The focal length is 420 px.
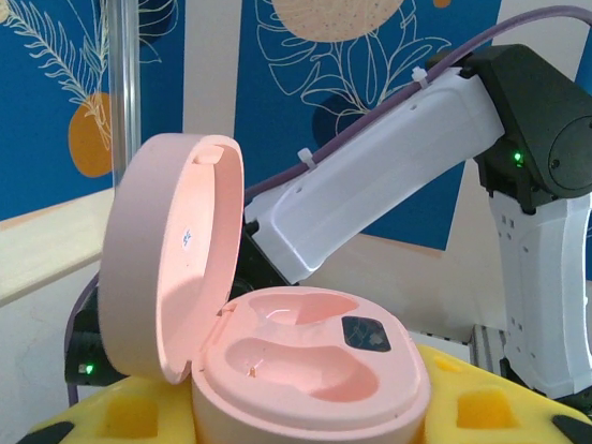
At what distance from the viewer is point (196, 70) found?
0.788 meters

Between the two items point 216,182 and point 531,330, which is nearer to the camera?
point 216,182

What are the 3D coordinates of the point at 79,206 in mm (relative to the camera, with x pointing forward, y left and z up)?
(806, 411, 30)

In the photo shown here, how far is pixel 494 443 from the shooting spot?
64 millimetres

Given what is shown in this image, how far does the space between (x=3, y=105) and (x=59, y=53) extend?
13.3cm

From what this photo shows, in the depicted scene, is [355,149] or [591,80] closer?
[355,149]

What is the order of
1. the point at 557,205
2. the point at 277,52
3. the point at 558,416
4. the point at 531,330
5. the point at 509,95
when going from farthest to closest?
the point at 277,52 → the point at 531,330 → the point at 557,205 → the point at 509,95 → the point at 558,416

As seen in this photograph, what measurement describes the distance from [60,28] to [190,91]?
22.8cm

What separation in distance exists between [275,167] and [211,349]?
720mm

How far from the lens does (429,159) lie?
0.279m

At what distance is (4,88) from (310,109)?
0.469 meters

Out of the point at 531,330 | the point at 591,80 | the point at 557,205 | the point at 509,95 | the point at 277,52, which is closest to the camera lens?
the point at 509,95

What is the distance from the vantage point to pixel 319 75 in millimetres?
718

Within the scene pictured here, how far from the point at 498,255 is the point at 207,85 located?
23.70 inches

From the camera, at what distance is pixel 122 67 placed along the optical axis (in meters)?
0.803

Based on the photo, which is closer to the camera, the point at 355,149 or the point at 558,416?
the point at 558,416

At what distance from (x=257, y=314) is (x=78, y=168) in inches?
31.60

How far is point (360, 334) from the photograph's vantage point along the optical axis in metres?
0.088

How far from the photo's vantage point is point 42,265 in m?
0.750

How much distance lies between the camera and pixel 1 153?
63.8 cm

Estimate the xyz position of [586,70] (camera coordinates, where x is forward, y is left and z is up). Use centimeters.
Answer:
(59.3, -42.0, 22.0)

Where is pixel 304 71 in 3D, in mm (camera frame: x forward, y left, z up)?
(724, -14, 260)

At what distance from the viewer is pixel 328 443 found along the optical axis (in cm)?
6.3
